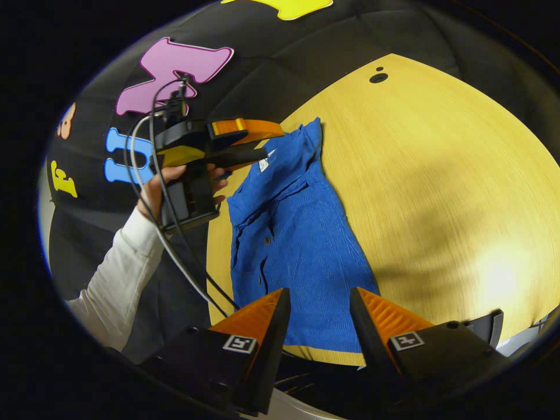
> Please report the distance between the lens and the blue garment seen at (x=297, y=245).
35.0 centimeters
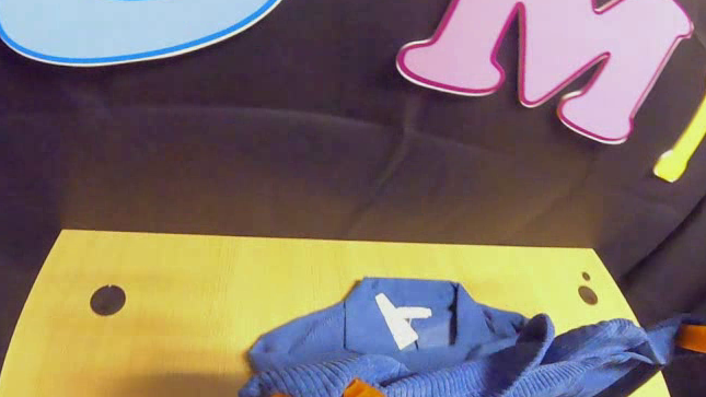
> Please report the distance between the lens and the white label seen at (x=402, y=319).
43.9 centimeters
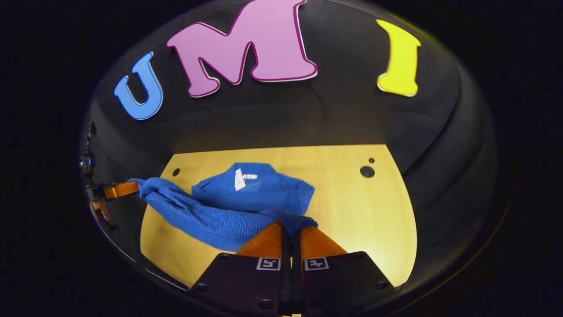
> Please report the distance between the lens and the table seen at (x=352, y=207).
36.4 centimeters
